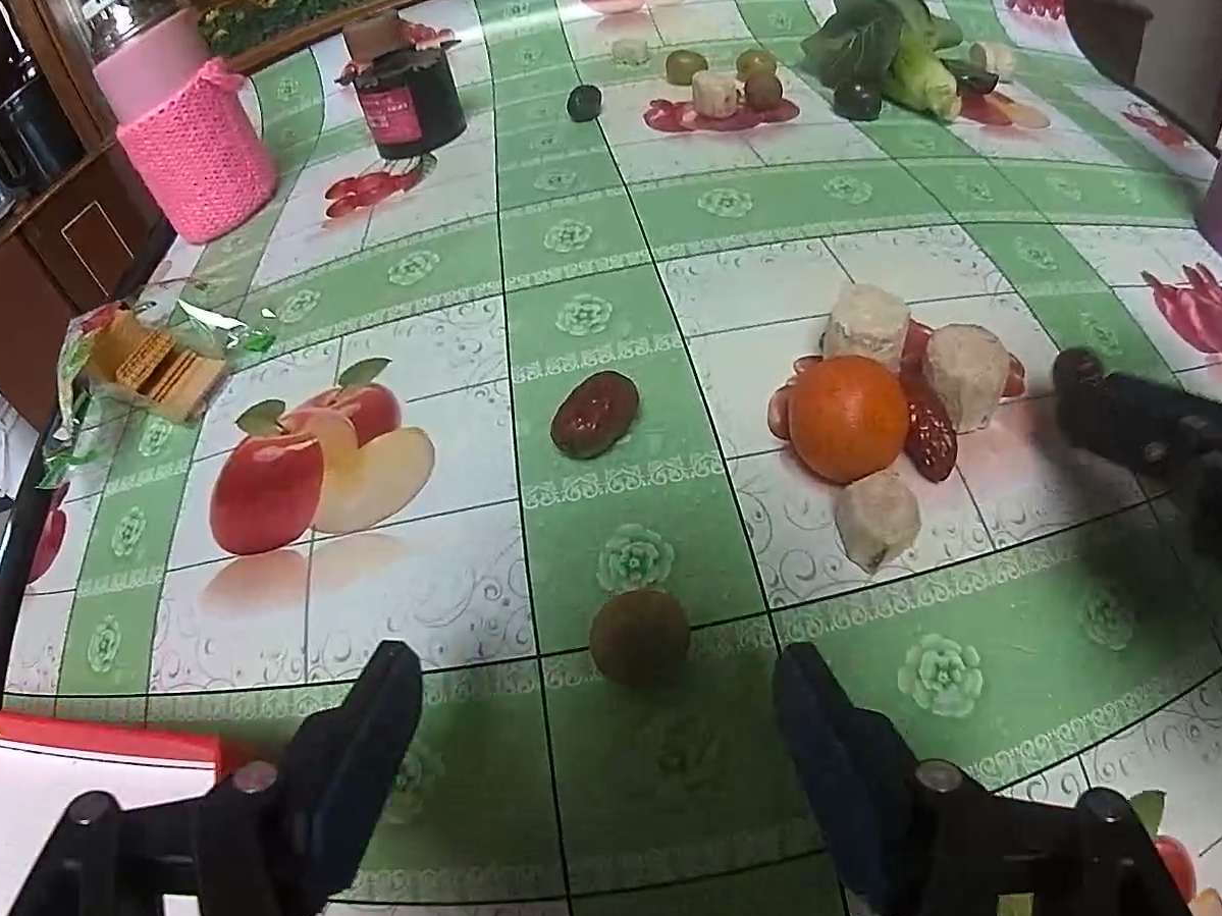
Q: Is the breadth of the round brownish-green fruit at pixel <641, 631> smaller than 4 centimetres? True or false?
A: true
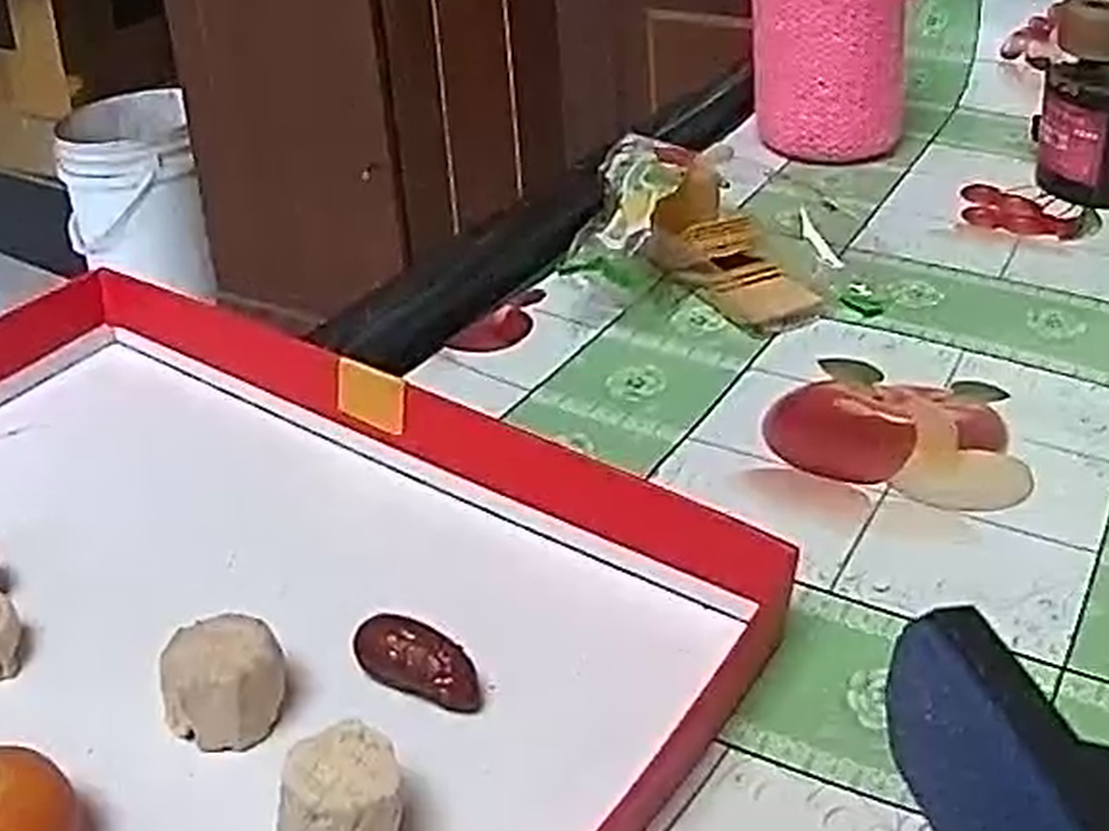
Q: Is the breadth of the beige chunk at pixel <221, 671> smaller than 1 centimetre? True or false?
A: false
